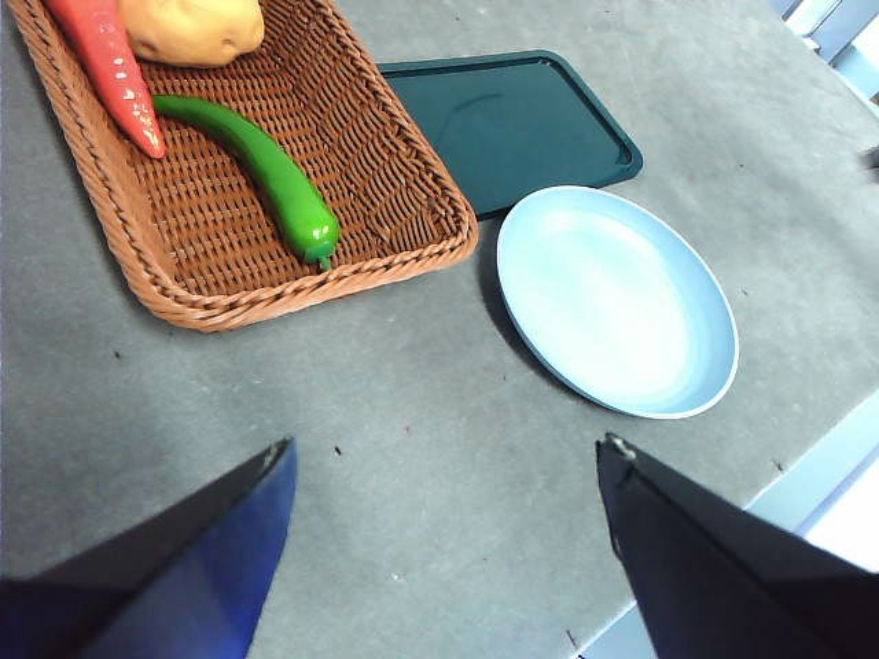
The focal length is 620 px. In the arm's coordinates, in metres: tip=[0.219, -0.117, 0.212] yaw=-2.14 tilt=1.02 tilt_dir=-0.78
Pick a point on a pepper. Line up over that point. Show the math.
Pepper: pixel (260, 166)
Where the gripper would land: (311, 632)
Gap right in the picture ~ -0.067 m
Gap up in the picture ~ 0.240 m
Picture right, in the arm's axes = (cos(yaw), sin(yaw)) = (cos(-2.14), sin(-2.14)) = (-0.539, -0.842)
Picture up, in the arm's axes = (-sin(yaw), cos(yaw)) = (0.842, -0.539)
Move = gap right * picture right + gap up * picture up = -0.067 * (-0.539, -0.842) + 0.240 * (0.842, -0.539) = (0.238, -0.073) m
New position = tip + move = (0.219, -0.117) + (0.238, -0.073) = (0.457, -0.190) m
Length of the move = sqrt(0.238**2 + (-0.073)**2) = 0.249 m
Lined up to begin with (within 0.02 m)? 0.249 >= 0.02, so no
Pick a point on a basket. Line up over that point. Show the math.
Basket: pixel (397, 261)
Where the gripper would land: (311, 632)
Gap right in the picture ~ 0.015 m
Gap up in the picture ~ 0.173 m
Picture right, in the arm's axes = (cos(yaw), sin(yaw)) = (cos(-2.14), sin(-2.14)) = (-0.539, -0.842)
Picture up, in the arm's axes = (-sin(yaw), cos(yaw)) = (0.842, -0.539)
Move = gap right * picture right + gap up * picture up = 0.015 * (-0.539, -0.842) + 0.173 * (0.842, -0.539) = (0.138, -0.106) m
New position = tip + move = (0.219, -0.117) + (0.138, -0.106) = (0.357, -0.223) m
Length of the move = sqrt(0.138**2 + (-0.106)**2) = 0.174 m
Lined up to begin with (within 0.02 m)? 0.174 >= 0.02, so no
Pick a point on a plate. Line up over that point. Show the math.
Plate: pixel (618, 302)
Where the gripper would land: (311, 632)
Gap right in the picture ~ 0.203 m
Gap up in the picture ~ 0.238 m
Picture right, in the arm's axes = (cos(yaw), sin(yaw)) = (cos(-2.14), sin(-2.14)) = (-0.539, -0.842)
Picture up, in the arm's axes = (-sin(yaw), cos(yaw)) = (0.842, -0.539)
Move = gap right * picture right + gap up * picture up = 0.203 * (-0.539, -0.842) + 0.238 * (0.842, -0.539) = (0.091, -0.299) m
New position = tip + move = (0.219, -0.117) + (0.091, -0.299) = (0.310, -0.416) m
Length of the move = sqrt(0.091**2 + (-0.299)**2) = 0.313 m
Lined up to begin with (within 0.02 m)? 0.313 >= 0.02, so no
